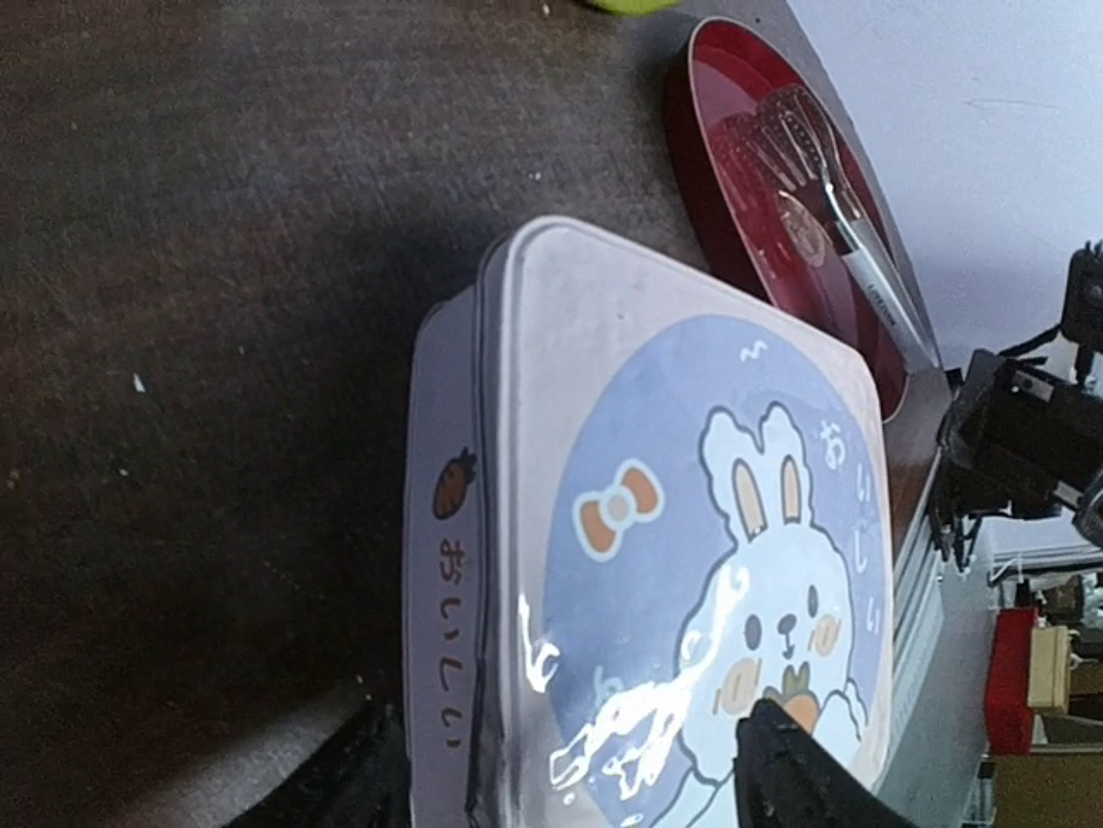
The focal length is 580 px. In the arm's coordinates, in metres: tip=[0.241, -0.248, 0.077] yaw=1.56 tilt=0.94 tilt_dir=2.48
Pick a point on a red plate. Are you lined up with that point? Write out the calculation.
Red plate: at (726, 69)
Spot straight below the gripper: (538, 721)
Gap right in the image ≈ 0.192 m
Gap up in the image ≈ 0.372 m
Image right, in the arm's axes = (cos(yaw), sin(yaw)) = (cos(1.56), sin(1.56)) = (0.011, 1.000)
Image up, in the arm's axes = (-sin(yaw), cos(yaw)) = (-1.000, 0.011)
Move = gap right · image right + gap up · image up = 0.192 · (0.011, 1.000) + 0.372 · (-1.000, 0.011) = (-0.370, 0.196) m
New position = tip + move = (0.241, -0.248) + (-0.370, 0.196) = (-0.129, -0.052) m
Length of the move = √((-0.370)² + 0.196²) = 0.419 m
Lined up (within 0.02 m)? 0.419 ≥ 0.02, so no
